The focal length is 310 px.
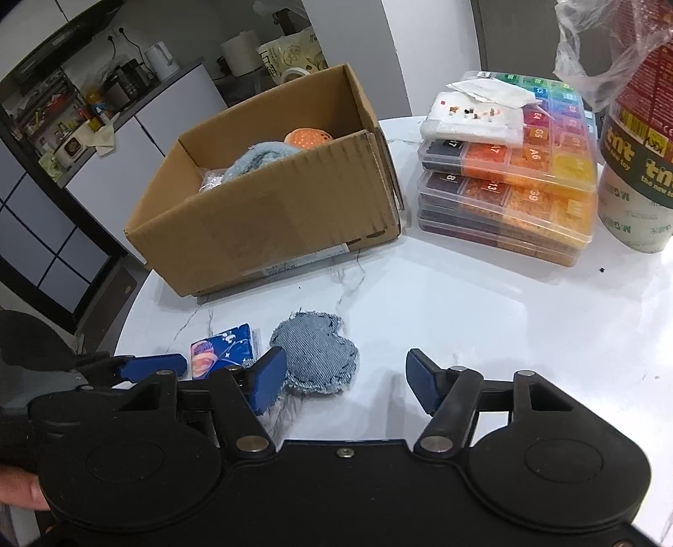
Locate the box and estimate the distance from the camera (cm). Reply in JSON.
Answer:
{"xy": [274, 219], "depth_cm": 20.1}

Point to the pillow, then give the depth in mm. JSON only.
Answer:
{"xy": [316, 354], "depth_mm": 192}

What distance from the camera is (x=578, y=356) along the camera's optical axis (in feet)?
0.498

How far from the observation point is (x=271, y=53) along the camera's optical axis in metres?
0.880

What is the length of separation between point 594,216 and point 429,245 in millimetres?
127

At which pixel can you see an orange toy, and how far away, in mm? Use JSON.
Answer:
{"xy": [307, 137], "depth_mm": 284}

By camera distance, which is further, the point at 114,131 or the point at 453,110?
the point at 114,131

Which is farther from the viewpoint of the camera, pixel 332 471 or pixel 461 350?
pixel 461 350

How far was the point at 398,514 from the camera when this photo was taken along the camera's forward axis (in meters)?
0.039

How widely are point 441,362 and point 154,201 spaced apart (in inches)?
10.49

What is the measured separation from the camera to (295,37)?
2.670 ft

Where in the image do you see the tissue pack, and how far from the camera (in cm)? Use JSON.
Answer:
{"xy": [223, 349], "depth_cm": 20.8}

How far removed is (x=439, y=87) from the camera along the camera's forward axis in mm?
955

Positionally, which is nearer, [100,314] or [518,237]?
[518,237]

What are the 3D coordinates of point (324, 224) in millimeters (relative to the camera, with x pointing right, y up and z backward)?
(-14, 36, -208)

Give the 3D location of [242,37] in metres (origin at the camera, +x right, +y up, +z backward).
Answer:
(-0.579, 1.352, -1.310)

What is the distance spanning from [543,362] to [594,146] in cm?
16.8

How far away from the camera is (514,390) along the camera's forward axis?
0.247 feet

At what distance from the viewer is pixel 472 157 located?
19.1cm

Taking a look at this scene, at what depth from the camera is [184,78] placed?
49.54 inches

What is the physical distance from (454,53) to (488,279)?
125.8 cm
